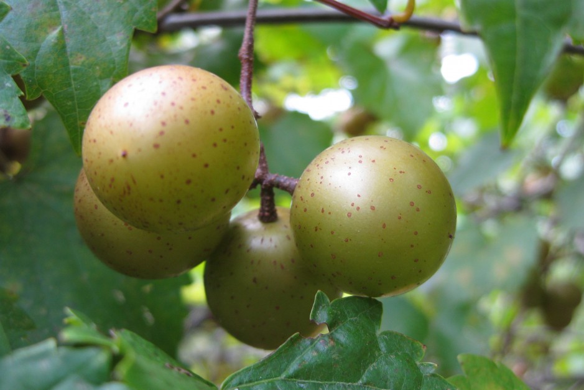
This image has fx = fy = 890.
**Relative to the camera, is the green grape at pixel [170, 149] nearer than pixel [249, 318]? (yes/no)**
yes

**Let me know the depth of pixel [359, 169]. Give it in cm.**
12.6 cm

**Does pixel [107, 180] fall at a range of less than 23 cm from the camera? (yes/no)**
yes

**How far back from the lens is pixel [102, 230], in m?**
0.131 m

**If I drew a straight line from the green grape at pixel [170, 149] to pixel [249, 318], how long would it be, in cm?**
3.6 cm

